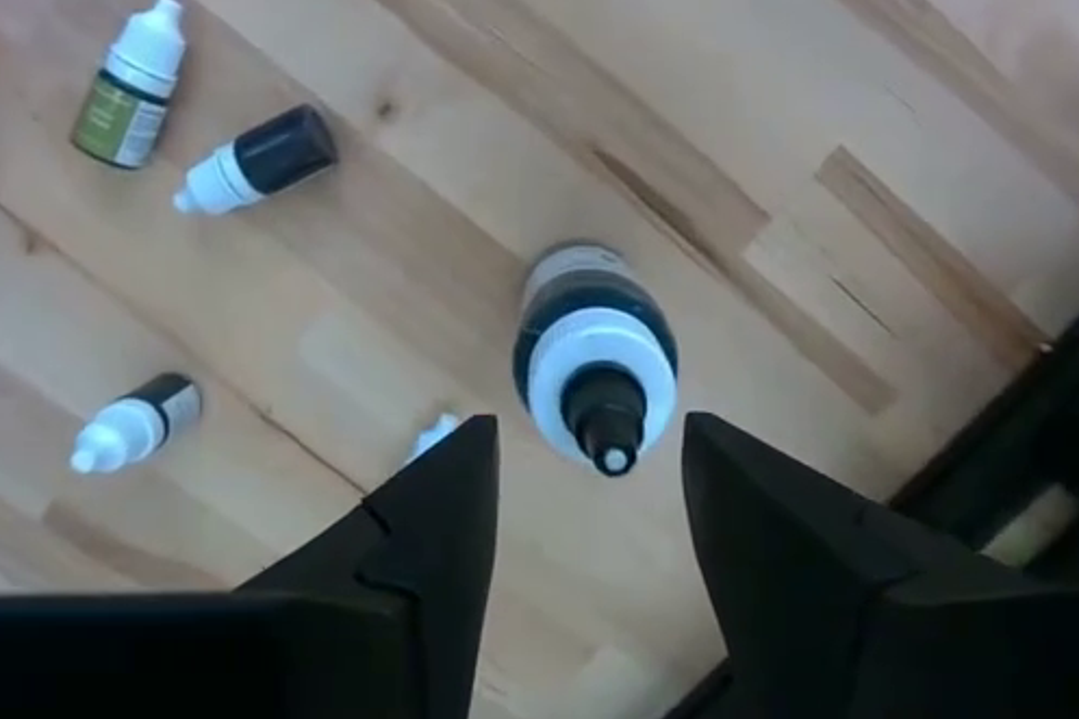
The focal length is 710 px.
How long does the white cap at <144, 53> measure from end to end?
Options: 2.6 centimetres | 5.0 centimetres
2.6 centimetres
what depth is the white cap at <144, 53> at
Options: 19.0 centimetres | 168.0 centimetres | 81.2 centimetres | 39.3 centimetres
19.0 centimetres
